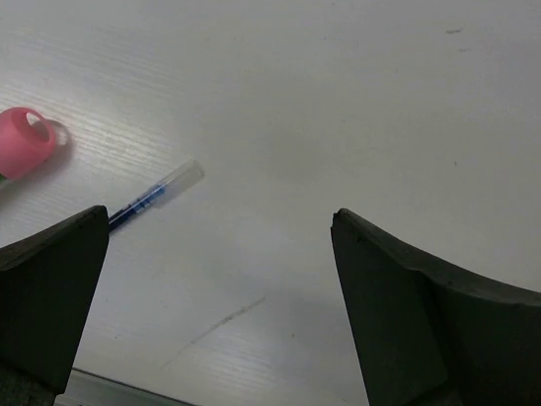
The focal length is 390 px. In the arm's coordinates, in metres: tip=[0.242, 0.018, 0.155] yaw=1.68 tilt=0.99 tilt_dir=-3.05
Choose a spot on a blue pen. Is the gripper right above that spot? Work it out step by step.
Blue pen: at (189, 174)
Where the gripper would land: (221, 214)
Gap right in the image ~ -0.025 m
Gap up in the image ~ 0.030 m
Image right, in the arm's axes = (cos(yaw), sin(yaw)) = (cos(1.68), sin(1.68)) = (-0.109, 0.994)
Image up, in the arm's axes = (-sin(yaw), cos(yaw)) = (-0.994, -0.109)
Move = gap right * image right + gap up * image up = -0.025 * (-0.109, 0.994) + 0.030 * (-0.994, -0.109) = (-0.027, -0.028) m
New position = tip + move = (0.242, 0.018) + (-0.027, -0.028) = (0.215, -0.010) m
Distance to move = sqrt((-0.027)**2 + (-0.028)**2) = 0.039 m
Lined up (within 0.02 m)? 0.039 >= 0.02, so no
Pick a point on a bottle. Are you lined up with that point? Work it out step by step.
Bottle: at (6, 146)
Where the gripper would land: (221, 214)
Gap right in the image ~ -0.140 m
Gap up in the image ~ 0.043 m
Image right, in the arm's axes = (cos(yaw), sin(yaw)) = (cos(1.68), sin(1.68)) = (-0.109, 0.994)
Image up, in the arm's axes = (-sin(yaw), cos(yaw)) = (-0.994, -0.109)
Move = gap right * image right + gap up * image up = -0.140 * (-0.109, 0.994) + 0.043 * (-0.994, -0.109) = (-0.027, -0.144) m
New position = tip + move = (0.242, 0.018) + (-0.027, -0.144) = (0.215, -0.126) m
Distance to move = sqrt((-0.027)**2 + (-0.144)**2) = 0.147 m
Lined up (within 0.02 m)? 0.147 >= 0.02, so no
